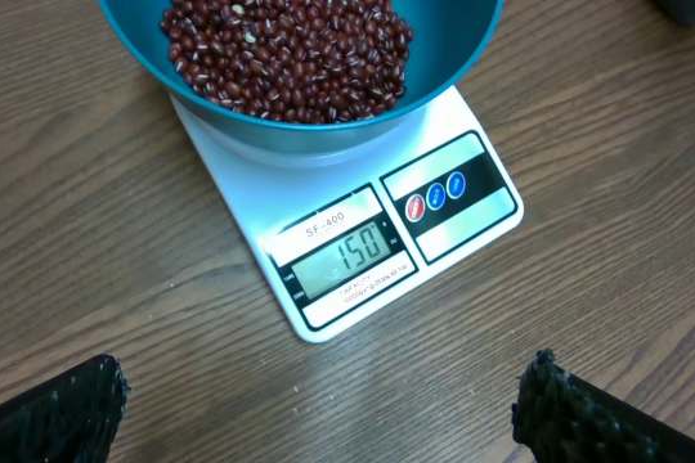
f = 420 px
aligned with the white scale at (362,217) within 14mm? Yes or no? no
sideways move needed to align with the blue bowl at (453,23)? right 61mm
How far must the jaws travel forward to reach the level of the white scale at (362,217)? 137mm
